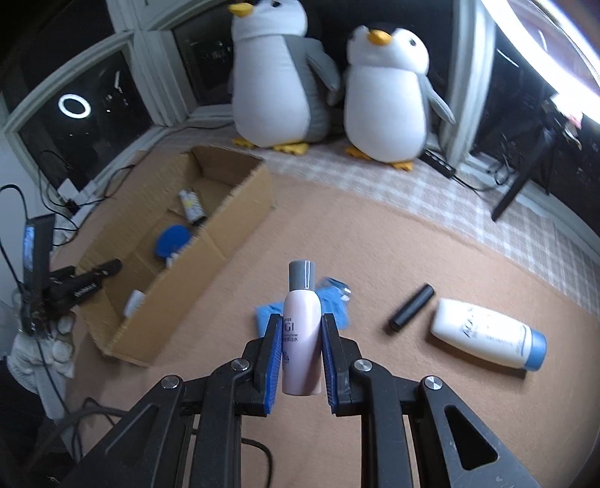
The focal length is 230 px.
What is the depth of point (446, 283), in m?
0.203
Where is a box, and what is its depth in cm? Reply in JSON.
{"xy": [210, 240], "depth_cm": 20.6}
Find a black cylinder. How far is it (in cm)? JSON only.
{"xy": [411, 306], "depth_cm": 18.4}
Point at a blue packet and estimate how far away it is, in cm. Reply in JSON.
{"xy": [334, 304], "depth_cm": 18.6}
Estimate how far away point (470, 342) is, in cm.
15.1
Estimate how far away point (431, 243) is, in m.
0.230
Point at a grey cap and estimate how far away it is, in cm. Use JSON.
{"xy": [302, 276], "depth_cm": 11.6}
